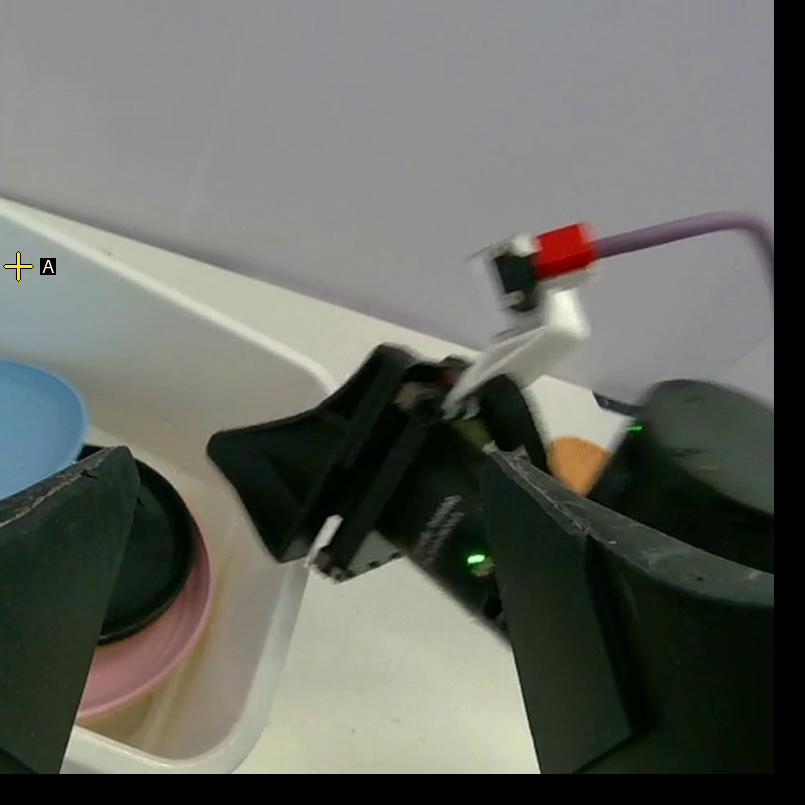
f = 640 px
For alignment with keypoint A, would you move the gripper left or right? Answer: left
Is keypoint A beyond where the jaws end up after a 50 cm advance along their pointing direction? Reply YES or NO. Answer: NO.
